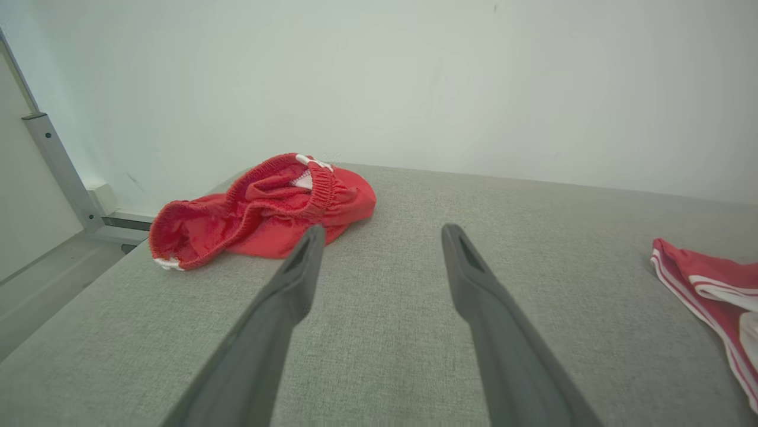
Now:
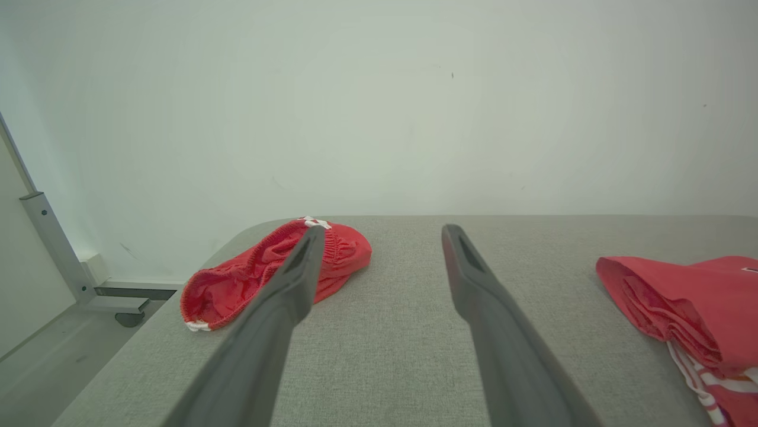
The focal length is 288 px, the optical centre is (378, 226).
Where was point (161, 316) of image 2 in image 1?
[140, 250]
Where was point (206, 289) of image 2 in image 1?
[182, 224]
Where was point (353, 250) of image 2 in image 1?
[351, 196]
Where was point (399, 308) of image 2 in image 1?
[400, 269]
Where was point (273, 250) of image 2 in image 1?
[257, 186]
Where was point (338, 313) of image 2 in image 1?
[328, 267]
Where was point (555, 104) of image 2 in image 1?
[618, 54]
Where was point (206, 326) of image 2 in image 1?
[177, 265]
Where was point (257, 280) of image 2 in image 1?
[239, 219]
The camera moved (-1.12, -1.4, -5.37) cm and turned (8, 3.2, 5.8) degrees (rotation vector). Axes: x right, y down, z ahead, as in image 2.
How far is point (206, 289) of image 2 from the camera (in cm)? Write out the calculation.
Same point in image 1: (182, 224)
Lens distortion: small
Without the rotation = (182, 224) rotated by (-8, -3.2, -5.8) degrees = (157, 287)
Parallax in x = 157 − 206 = -49 px
Pixels from centre = 157 − 378 = -221 px
Depth = (focal length × move right − pixels from centre × move ahead) ÷ parallax = (288 × (-1.12) − (-221) × (-5.37)) ÷ (-49) = (-322.56 − 1186.77) ÷ (-49) = -1509.33 ÷ (-49) = 30.8 cm
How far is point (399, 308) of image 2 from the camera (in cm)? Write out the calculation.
Same point in image 1: (400, 269)
Lens distortion: small
Without the rotation = (400, 269) rotated by (-8, -3.2, -5.8) degrees = (391, 309)
Parallax in x = 391 − 399 = -8 px, too small to triangulate
Depth by eye ≈ 30.5 cm
